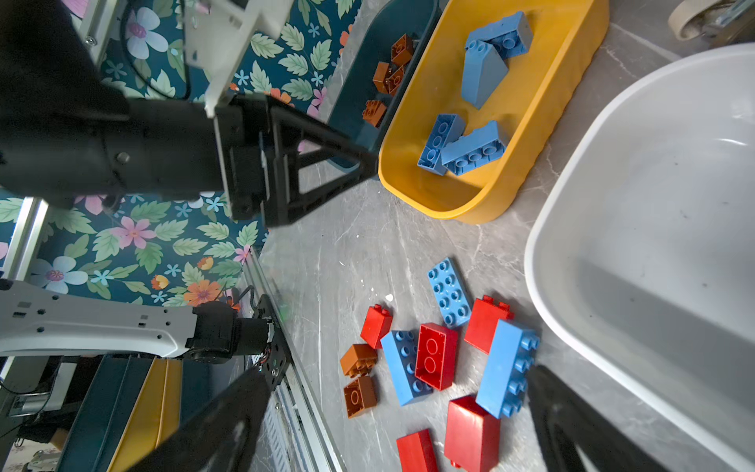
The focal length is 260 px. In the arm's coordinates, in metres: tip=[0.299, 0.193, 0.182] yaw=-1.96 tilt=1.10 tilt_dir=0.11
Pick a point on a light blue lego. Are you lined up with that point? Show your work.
Light blue lego: pixel (515, 341)
Where the gripper would land if lowered straight down: (539, 372)
Offset right in the image ≈ -0.004 m
Offset up in the image ≈ 0.020 m
Image right, in the arm's axes = (cos(yaw), sin(yaw)) = (cos(-1.96), sin(-1.96)) = (-0.379, -0.925)
Image up, in the arm's axes = (-sin(yaw), cos(yaw)) = (0.925, -0.379)
Move = offset right × image right + offset up × image up = -0.004 × (-0.379, -0.925) + 0.020 × (0.925, -0.379) = (0.020, -0.004) m
Goal = tip + move = (0.299, 0.193) + (0.020, -0.004) = (0.319, 0.189) m
Distance to move = √(0.020² + (-0.004)²) = 0.02040 m
Lined up (within 0.02 m)? 0.02040 ≥ 0.02, so no
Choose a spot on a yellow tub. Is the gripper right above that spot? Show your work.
Yellow tub: pixel (523, 99)
Where the gripper would land if lowered straight down: (539, 372)
Offset right in the image ≈ 0.039 m (as if seen from straight overhead; perspective puts the point's pixel left of the landing spot)
Offset up in the image ≈ 0.237 m
Image right, in the arm's axes = (cos(yaw), sin(yaw)) = (cos(-1.96), sin(-1.96)) = (-0.379, -0.925)
Image up, in the arm's axes = (-sin(yaw), cos(yaw)) = (0.925, -0.379)
Move = offset right × image right + offset up × image up = 0.039 × (-0.379, -0.925) + 0.237 × (0.925, -0.379) = (0.204, -0.126) m
Goal = tip + move = (0.299, 0.193) + (0.204, -0.126) = (0.503, 0.067) m
Distance to move = √(0.204² + (-0.126)²) = 0.240 m
Lined up (within 0.02 m)? 0.240 ≥ 0.02, so no
